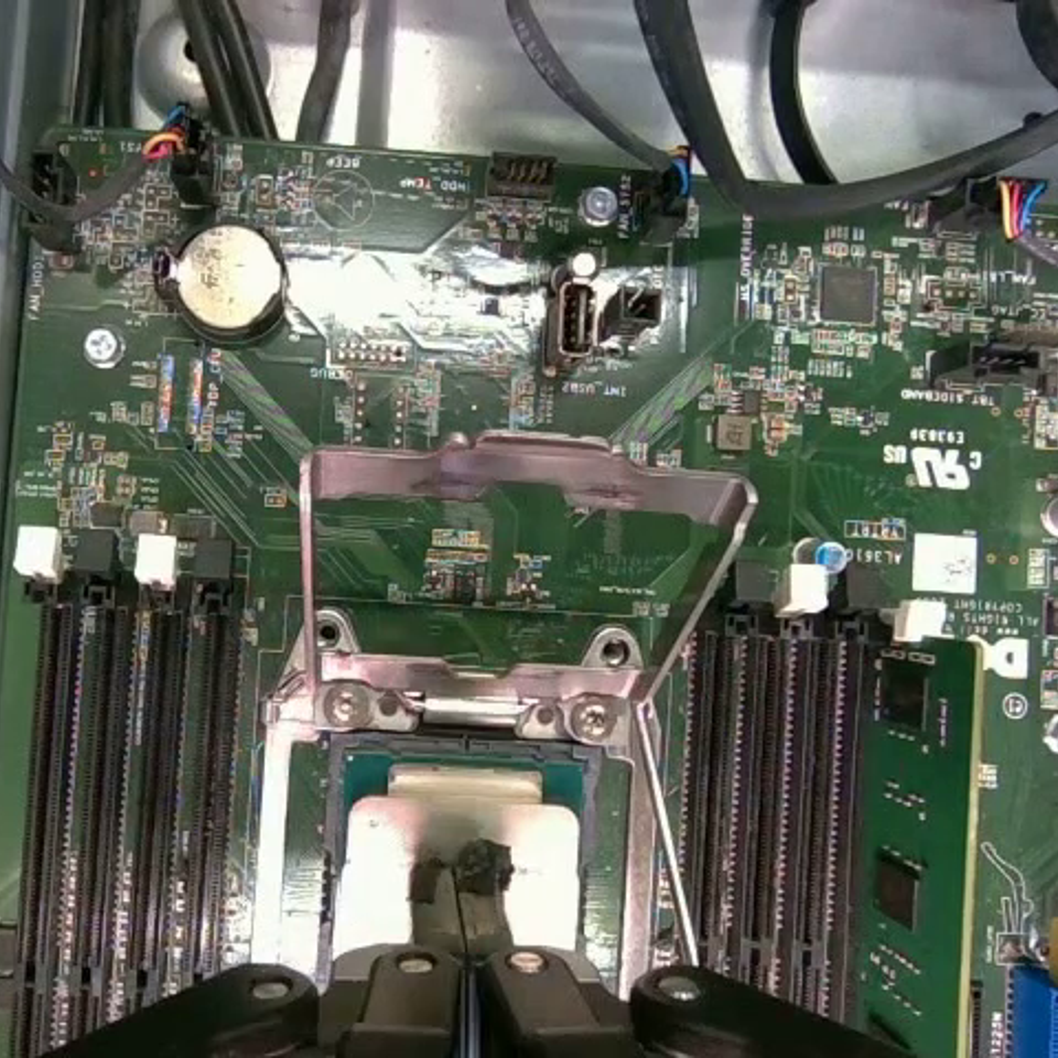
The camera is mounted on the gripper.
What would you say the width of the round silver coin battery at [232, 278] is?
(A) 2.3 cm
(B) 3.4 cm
A
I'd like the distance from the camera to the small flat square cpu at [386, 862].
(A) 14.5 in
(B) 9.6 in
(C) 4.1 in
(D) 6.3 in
D
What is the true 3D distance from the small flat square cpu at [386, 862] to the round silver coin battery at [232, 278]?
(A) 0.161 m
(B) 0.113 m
B
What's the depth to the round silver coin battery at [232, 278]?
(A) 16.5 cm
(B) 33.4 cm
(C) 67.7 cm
A
